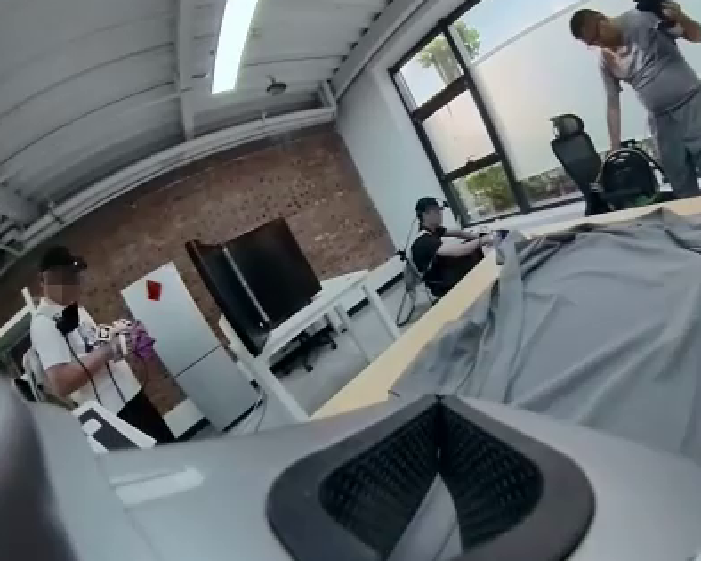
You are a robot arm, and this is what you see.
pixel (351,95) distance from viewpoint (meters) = 3.07
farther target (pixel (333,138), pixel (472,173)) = pixel (333,138)
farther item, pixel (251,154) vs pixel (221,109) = pixel (251,154)
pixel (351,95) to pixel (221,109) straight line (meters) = 1.54
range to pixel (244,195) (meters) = 3.15
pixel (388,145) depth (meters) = 3.00
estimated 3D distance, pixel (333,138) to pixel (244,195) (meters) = 1.45
